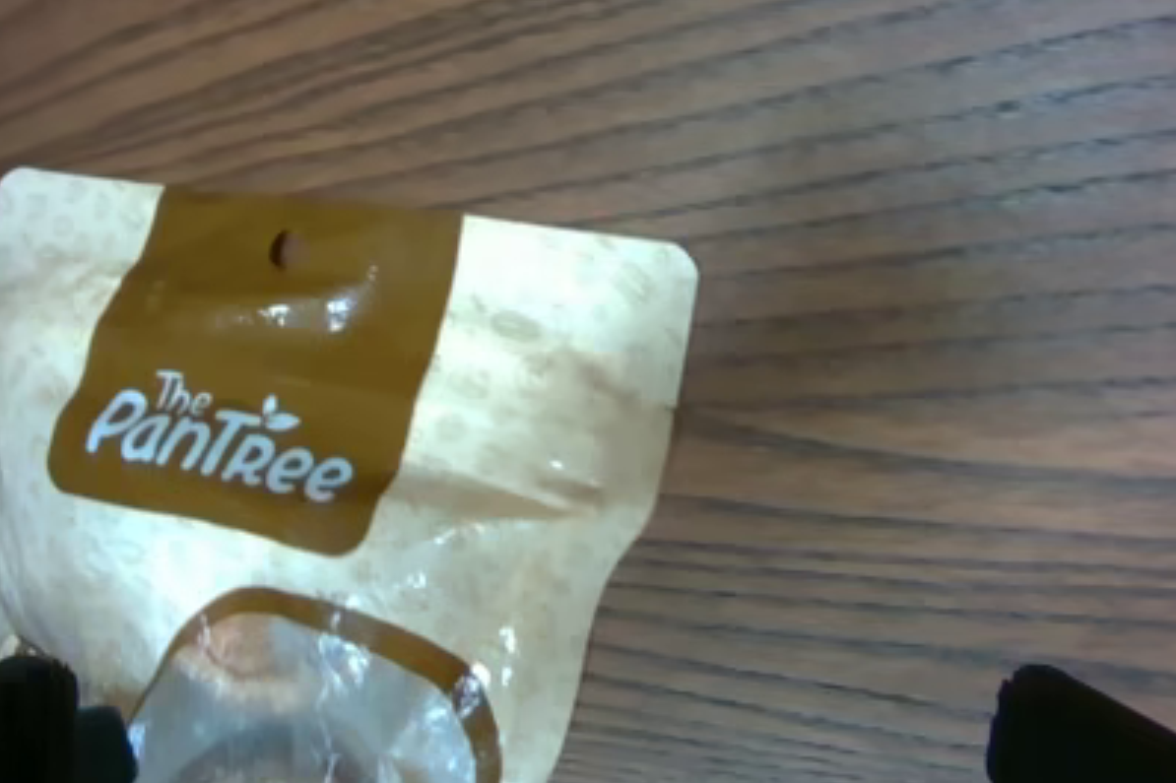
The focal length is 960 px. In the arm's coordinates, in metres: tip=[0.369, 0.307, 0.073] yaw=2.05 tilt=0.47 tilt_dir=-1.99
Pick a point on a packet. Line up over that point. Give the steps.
Packet: at (320, 403)
Spot straight below the gripper: (673, 528)
Error right in the picture ≈ -0.062 m
Error up in the picture ≈ 0.021 m
Picture right, in the arm's axes = (cos(yaw), sin(yaw)) = (cos(2.05), sin(2.05)) = (-0.461, 0.887)
Picture up, in the arm's axes = (-sin(yaw), cos(yaw)) = (-0.887, -0.461)
Move = error right × picture right + error up × picture up = -0.062 × (-0.461, 0.887) + 0.021 × (-0.887, -0.461) = (0.010, -0.065) m
New position = tip + move = (0.369, 0.307) + (0.010, -0.065) = (0.379, 0.242) m
Length of the move = √(0.010² + (-0.065)²) = 0.066 m
Already lined up (within 0.02 m)? 0.066 ≥ 0.02, so no
